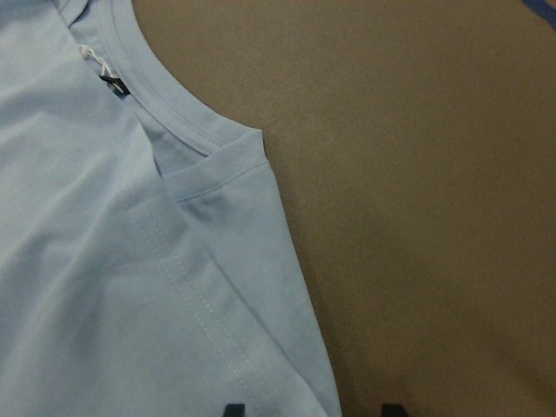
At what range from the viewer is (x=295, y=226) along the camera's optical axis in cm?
18.7

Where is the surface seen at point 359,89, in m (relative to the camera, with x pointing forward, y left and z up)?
(0.213, -0.042, 0.062)

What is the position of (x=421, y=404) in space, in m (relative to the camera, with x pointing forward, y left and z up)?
(0.151, -0.054, -0.075)

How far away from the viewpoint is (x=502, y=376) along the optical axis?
0.151 metres

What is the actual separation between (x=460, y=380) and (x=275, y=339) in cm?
7.3

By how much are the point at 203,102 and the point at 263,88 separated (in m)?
0.034

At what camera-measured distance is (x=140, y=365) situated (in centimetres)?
17.1

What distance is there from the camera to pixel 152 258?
0.190 m

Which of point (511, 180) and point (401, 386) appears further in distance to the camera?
point (511, 180)

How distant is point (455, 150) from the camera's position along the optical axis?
19.1 centimetres

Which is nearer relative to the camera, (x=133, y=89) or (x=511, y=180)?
(x=511, y=180)

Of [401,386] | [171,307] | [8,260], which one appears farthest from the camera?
[8,260]

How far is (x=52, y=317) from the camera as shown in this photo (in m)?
0.186

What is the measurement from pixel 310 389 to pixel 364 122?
128 millimetres

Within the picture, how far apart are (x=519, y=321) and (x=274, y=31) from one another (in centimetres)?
19.6

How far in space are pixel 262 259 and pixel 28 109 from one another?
0.173 m

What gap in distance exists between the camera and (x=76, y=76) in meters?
0.237

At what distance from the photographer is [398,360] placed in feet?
0.520

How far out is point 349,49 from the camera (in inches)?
8.86

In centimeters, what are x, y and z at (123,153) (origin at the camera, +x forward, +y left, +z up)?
(21.6, 8.4, 2.9)

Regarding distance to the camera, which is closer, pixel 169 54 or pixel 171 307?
pixel 171 307

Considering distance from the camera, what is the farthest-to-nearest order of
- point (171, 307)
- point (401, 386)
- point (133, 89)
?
point (133, 89), point (171, 307), point (401, 386)

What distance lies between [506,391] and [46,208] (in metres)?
0.226
